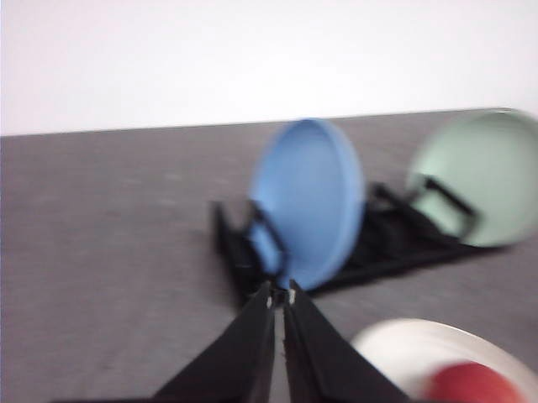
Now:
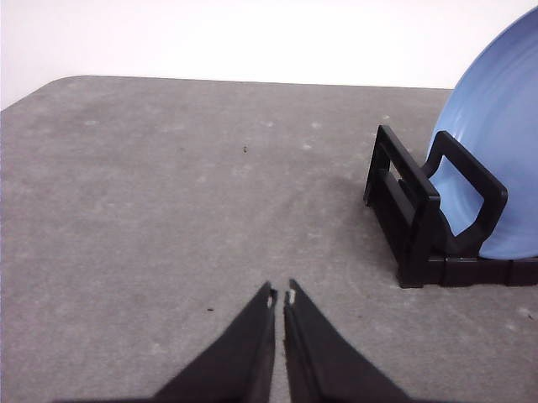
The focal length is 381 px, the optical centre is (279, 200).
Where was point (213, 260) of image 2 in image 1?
[105, 328]
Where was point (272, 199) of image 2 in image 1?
[145, 261]
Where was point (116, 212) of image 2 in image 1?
[13, 302]
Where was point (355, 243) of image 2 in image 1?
[210, 289]
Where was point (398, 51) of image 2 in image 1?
[237, 96]
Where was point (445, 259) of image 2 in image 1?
hidden
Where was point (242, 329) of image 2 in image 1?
on the gripper
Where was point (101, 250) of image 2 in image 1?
[11, 340]
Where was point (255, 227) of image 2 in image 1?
[135, 291]
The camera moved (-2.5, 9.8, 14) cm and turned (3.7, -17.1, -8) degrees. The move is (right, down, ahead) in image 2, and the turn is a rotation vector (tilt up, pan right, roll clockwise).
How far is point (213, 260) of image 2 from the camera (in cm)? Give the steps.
Match in image 1: (105, 328)
Lens distortion: small
With the camera's turn undone = (105, 328) rotated by (-3.7, 17.1, 8) degrees = (211, 327)
Shift in y = 327 − 260 = 67 px
Pixels from centre = 327 − 200 = 127 px
Depth = (focal length × move down − pixels from centre × move ahead) ÷ shift = (381 × 9.8 − 127 × 14) ÷ 67 = (3733.8 − 1778) ÷ 67 = 1955.8 ÷ 67 = 29.2 cm
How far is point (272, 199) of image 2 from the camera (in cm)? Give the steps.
Match in image 1: (145, 261)
Lens distortion: small
With the camera's turn undone = (145, 261) rotated by (-3.7, 17.1, 8) degrees = (254, 272)
Shift in y = 272 − 199 = 73 px
Pixels from centre = 272 − 200 = 72 px
Depth = (focal length × move down − pixels from centre × move ahead) ÷ shift = (381 × 9.8 − 72 × 14) ÷ 73 = (3733.8 − 1008) ÷ 73 = 2725.8 ÷ 73 = 37.3 cm
